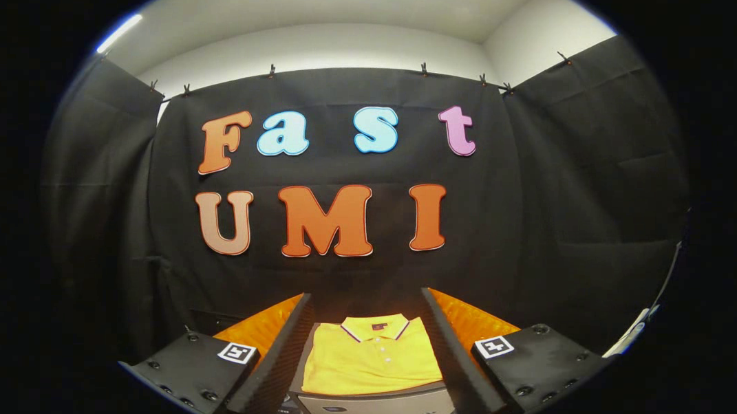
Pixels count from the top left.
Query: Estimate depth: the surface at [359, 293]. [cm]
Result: Its depth is about 90.4 cm.
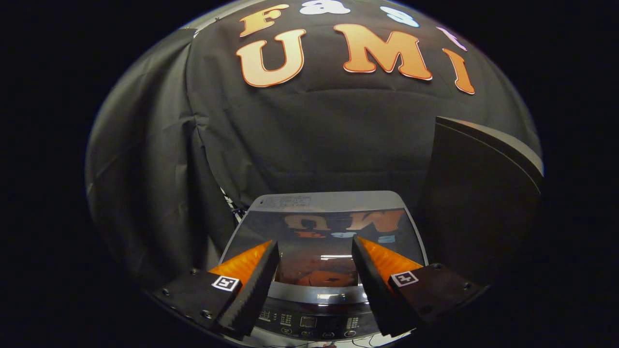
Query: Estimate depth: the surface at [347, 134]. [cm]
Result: Its depth is about 59.6 cm.
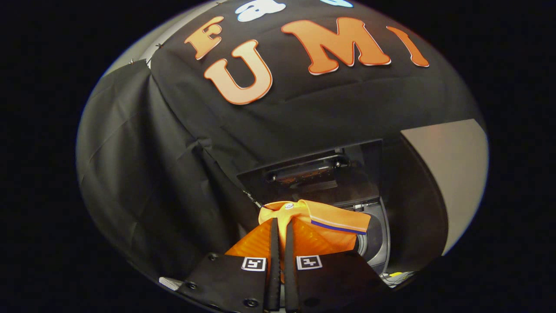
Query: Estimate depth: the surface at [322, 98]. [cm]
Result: Its depth is about 52.5 cm.
